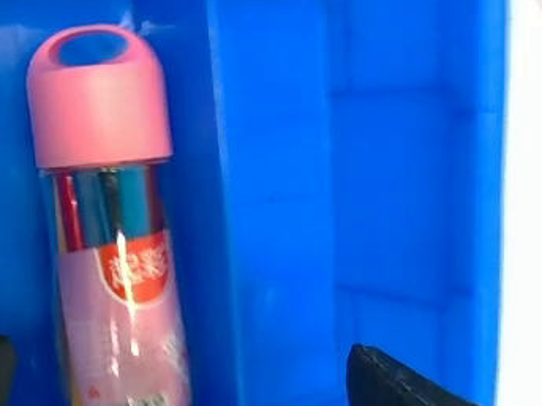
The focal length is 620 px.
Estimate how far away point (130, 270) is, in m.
0.19
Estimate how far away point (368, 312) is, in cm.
25.7
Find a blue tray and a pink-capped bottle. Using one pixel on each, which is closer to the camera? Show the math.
Blue tray: pixel (329, 35), depth ≈ 24.7 cm
Pink-capped bottle: pixel (97, 89), depth ≈ 17.7 cm
Comparison: 17.7 < 24.7
Closer to the camera: pink-capped bottle
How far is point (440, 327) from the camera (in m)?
0.22
